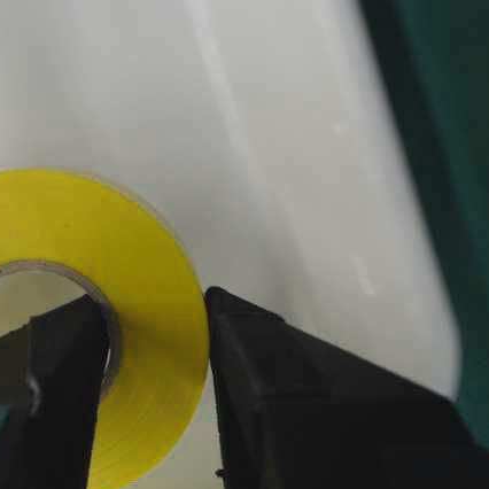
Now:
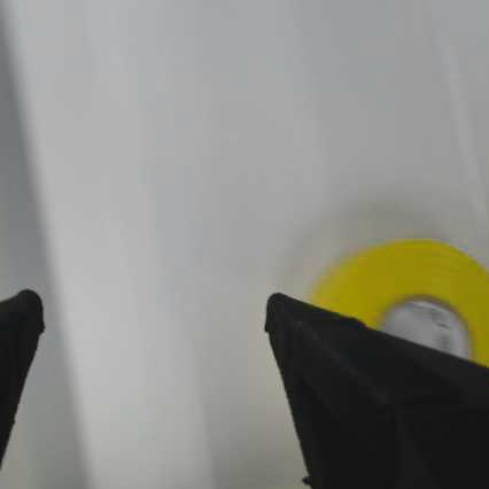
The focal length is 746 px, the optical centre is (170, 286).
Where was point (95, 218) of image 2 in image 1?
out of view
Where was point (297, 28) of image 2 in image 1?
out of view
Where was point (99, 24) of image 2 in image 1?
out of view
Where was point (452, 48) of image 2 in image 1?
out of view
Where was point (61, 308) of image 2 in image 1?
out of view
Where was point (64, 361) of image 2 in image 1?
out of view
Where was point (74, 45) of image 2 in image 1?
out of view
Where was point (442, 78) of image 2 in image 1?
out of view
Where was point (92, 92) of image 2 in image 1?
out of view
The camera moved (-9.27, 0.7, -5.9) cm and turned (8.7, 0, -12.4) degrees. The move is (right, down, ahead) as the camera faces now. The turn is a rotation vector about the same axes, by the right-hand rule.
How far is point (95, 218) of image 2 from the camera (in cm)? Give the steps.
Same point in image 1: out of view, so can't triangulate
Depth ~ 25.0 cm
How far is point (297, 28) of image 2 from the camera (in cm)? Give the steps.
Same point in image 1: out of view, so can't triangulate
Depth ~ 26.9 cm
